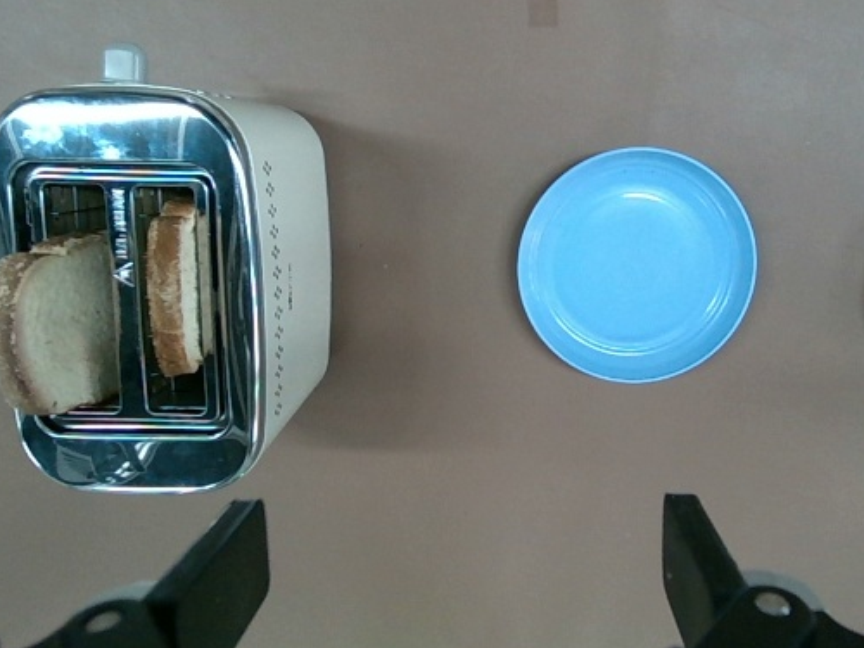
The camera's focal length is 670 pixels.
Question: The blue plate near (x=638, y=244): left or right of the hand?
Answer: Right.

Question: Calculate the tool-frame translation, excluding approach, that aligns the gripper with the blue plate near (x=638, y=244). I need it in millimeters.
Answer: 116 millimeters to the right / 37 millimeters up.

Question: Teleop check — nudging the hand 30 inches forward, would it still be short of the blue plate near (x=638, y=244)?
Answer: No.

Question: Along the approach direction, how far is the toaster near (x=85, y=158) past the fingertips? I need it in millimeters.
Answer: About 220 millimeters.

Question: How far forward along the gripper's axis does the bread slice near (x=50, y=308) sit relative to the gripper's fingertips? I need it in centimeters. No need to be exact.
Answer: About 21 centimeters.

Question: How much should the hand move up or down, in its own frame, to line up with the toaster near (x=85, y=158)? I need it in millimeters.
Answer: 99 millimeters up.

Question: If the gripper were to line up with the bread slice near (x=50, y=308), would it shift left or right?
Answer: Left.

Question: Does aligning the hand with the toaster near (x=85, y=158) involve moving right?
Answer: No.

